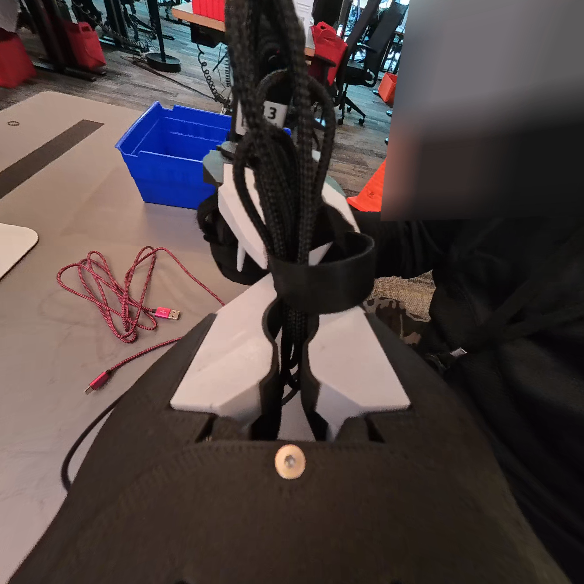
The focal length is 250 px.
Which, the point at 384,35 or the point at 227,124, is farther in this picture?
the point at 384,35

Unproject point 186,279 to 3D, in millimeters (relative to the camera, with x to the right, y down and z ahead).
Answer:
(-164, -20, 382)

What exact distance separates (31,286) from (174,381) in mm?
407

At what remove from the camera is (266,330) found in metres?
0.087

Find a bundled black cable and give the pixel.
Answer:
(284, 196)

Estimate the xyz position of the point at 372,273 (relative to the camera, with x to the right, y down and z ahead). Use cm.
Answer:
(3.0, -0.7, 9.1)

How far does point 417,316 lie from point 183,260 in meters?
0.444

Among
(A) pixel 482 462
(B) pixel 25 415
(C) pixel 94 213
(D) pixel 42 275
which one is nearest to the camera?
(A) pixel 482 462

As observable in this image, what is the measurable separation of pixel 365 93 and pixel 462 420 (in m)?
5.374

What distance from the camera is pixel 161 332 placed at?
1.064ft

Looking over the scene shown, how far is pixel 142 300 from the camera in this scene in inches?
13.16

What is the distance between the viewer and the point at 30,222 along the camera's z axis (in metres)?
0.387

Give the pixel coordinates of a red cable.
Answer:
[116, 300]

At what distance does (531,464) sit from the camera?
208 mm

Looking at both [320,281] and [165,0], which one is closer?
[320,281]

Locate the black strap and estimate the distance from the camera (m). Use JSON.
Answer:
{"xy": [319, 284], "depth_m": 0.086}

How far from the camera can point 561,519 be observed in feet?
0.639

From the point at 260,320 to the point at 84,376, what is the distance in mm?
301

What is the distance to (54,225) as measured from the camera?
15.45 inches

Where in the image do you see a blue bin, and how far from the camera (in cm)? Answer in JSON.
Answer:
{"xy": [170, 164], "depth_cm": 40.0}

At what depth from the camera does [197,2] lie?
1242mm
